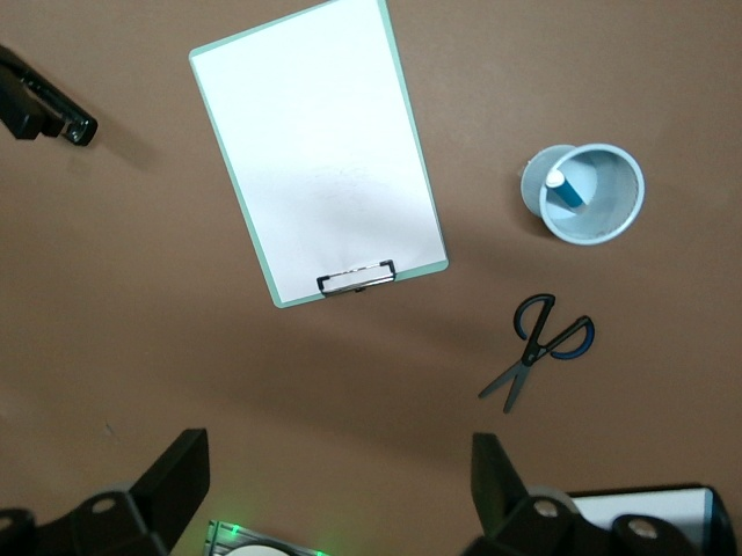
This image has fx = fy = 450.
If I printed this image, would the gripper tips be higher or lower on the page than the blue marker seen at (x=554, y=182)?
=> lower
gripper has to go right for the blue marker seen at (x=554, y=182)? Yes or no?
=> yes
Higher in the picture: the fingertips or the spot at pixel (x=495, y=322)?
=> the spot at pixel (x=495, y=322)
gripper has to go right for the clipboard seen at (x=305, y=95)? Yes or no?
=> no
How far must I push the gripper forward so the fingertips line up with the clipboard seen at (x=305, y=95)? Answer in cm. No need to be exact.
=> 36
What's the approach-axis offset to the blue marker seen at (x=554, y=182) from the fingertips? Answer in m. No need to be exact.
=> 0.23
